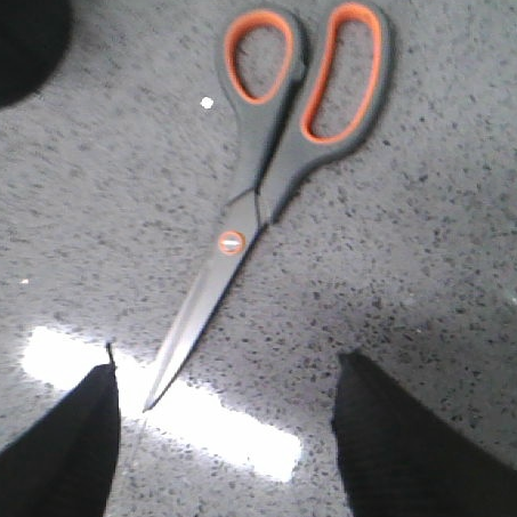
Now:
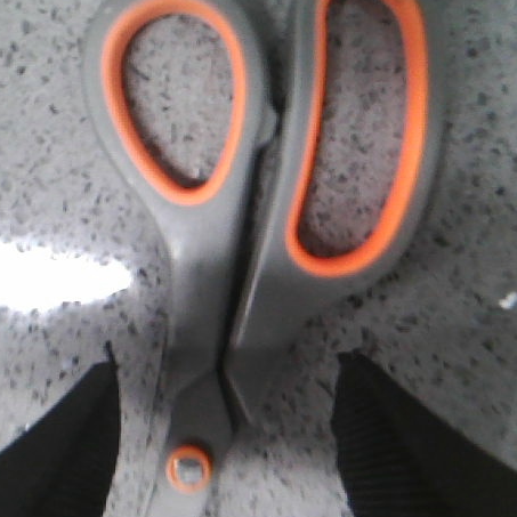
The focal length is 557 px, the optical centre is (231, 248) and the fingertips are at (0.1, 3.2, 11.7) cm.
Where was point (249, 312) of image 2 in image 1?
[276, 160]
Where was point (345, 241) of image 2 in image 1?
[333, 133]
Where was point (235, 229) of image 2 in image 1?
[275, 121]
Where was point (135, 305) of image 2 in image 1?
[218, 163]
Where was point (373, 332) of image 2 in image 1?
[345, 189]
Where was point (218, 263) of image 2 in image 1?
[264, 135]
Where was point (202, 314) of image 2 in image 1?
[251, 159]
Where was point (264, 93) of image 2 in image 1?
[300, 55]
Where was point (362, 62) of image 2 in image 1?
[353, 52]
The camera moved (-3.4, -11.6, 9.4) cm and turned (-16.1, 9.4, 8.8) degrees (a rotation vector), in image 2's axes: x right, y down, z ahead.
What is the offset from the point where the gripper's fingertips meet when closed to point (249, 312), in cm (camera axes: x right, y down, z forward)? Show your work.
In image 1: (276, 160)
Lens distortion: small
Corrected for the turn = (276, 160) rotated by (16.1, -9.4, -8.8) degrees = (156, -12)
Disparity in y = -12 − 312 = -324 px
Pixels from centre = -12 − 248 = -260 px
Depth = (focal length × move down − pixels from centre × move ahead) / disparity = (557 × (-11.6) − (-260) × 9.4) / (-324) = (-6461.2 − (-2444)) / (-324) = -4017.2 / (-324) = 12.4 cm
Right of the camera = (x − centre x) × depth / focal length = (249 − 231) × 12.4 / 557 = 0.4 cm
Down from the camera = (y − centre y) × depth / focal length = (312 − 248) × 12.4 / 557 = 1.4 cm
Offset = (right, down, depth) − fingertips = (0.4, 1.4, 12.4) − (0.1, 3.2, 11.7) = (0.3, -1.8, 0.7) cm
Is that point where the fingertips would close? maybe
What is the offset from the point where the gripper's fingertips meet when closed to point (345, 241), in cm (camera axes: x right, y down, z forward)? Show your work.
In image 1: (333, 133)
Lens distortion: small
Corrected for the turn = (333, 133) rotated by (16.1, -9.4, -8.8) degrees = (213, -51)
Disparity in y = -51 − 241 = -292 px
Pixels from centre = -51 − 248 = -299 px
Depth = (focal length × move down − pixels from centre × move ahead) / disparity = (557 × (-11.6) − (-299) × 9.4) / (-292) = (-6461.2 − (-2810.6)) / (-292) = -3650.6 / (-292) = 12.5 cm
Right of the camera = (x − centre x) × depth / focal length = (345 − 231) × 12.5 / 557 = 2.6 cm
Down from the camera = (y − centre y) × depth / focal length = (241 − 248) × 12.5 / 557 = -0.2 cm
Offset = (right, down, depth) − fingertips = (2.6, -0.2, 12.5) − (0.1, 3.2, 11.7) = (2.5, -3.4, 0.8) cm
Is that point where the fingertips would close? no
